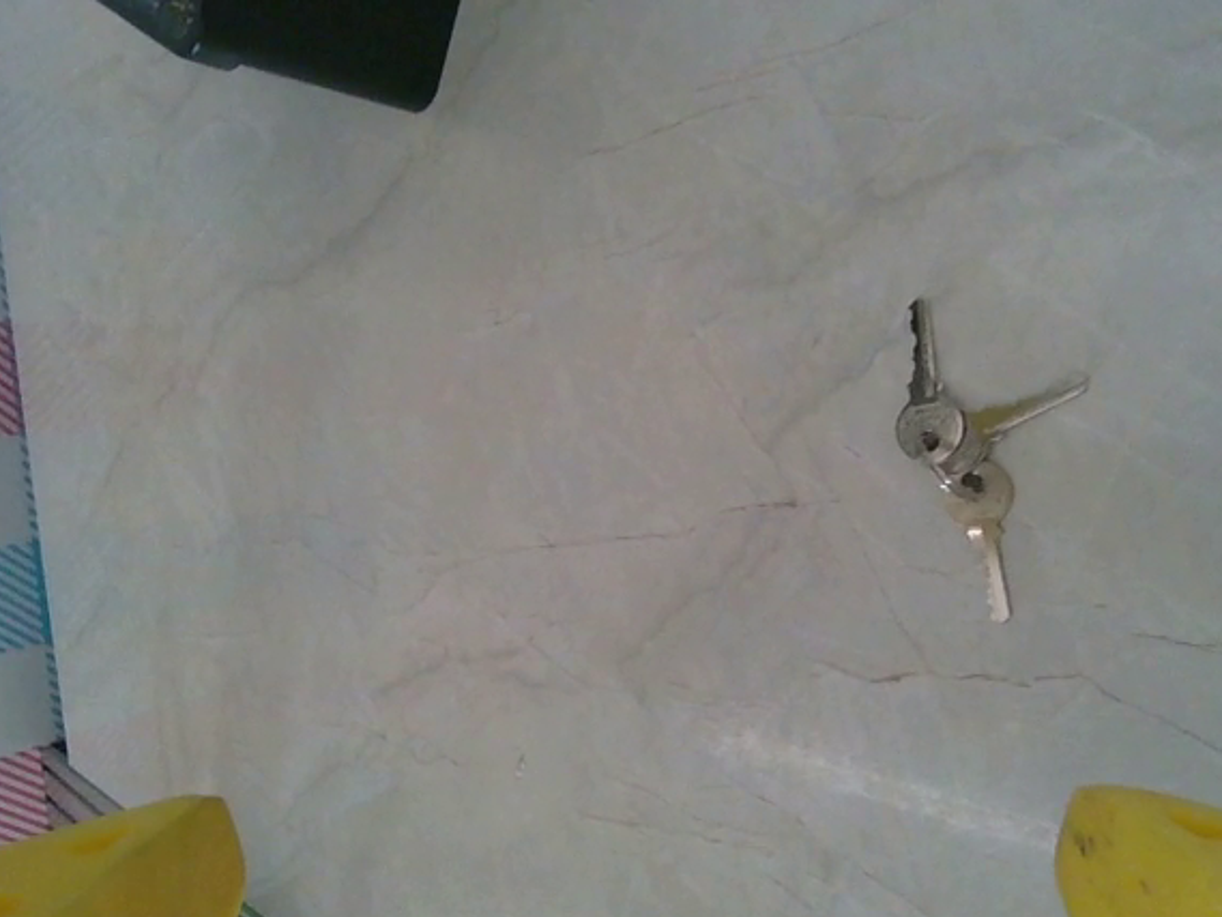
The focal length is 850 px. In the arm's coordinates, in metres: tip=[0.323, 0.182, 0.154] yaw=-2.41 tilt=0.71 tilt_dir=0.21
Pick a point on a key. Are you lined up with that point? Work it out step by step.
Key: at (982, 503)
Where the gripper would land, going straight down: (992, 600)
Error right in the picture ≈ -0.003 m
Error up in the picture ≈ 0.024 m
Picture right, in the arm's axes = (cos(yaw), sin(yaw)) = (cos(-2.41), sin(-2.41)) = (-0.744, -0.668)
Picture up, in the arm's axes = (-sin(yaw), cos(yaw)) = (0.668, -0.744)
Move = error right × picture right + error up × picture up = -0.003 × (-0.744, -0.668) + 0.024 × (0.668, -0.744) = (0.018, -0.016) m
Goal = tip + move = (0.323, 0.182) + (0.018, -0.016) = (0.341, 0.166) m
Length of the move = √(0.018² + (-0.016)²) = 0.024 m
Lined up (within 0.02 m)? 0.024 ≥ 0.02, so no
